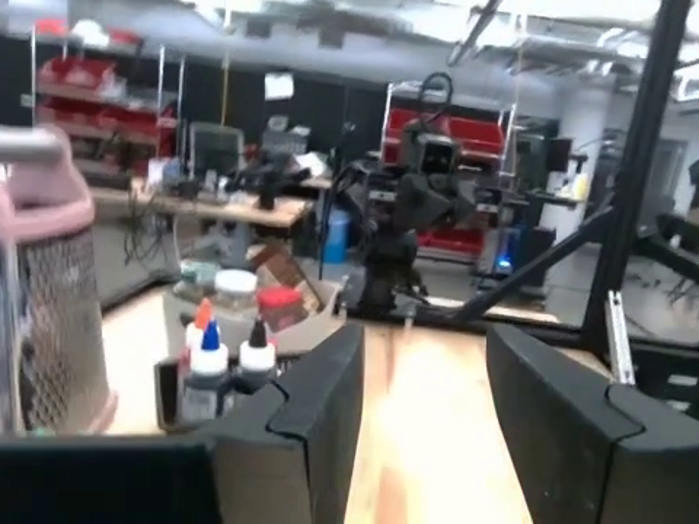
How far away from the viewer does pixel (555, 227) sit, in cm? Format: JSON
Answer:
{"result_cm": 429.6}
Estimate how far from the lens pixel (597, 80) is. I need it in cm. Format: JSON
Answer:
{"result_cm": 452.9}
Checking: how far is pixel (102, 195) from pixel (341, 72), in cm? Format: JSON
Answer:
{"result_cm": 330.4}
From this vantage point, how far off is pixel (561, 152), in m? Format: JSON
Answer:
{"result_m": 4.209}
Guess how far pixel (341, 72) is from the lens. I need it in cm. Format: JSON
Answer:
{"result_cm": 479.0}
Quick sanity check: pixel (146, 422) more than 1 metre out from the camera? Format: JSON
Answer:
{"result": false}
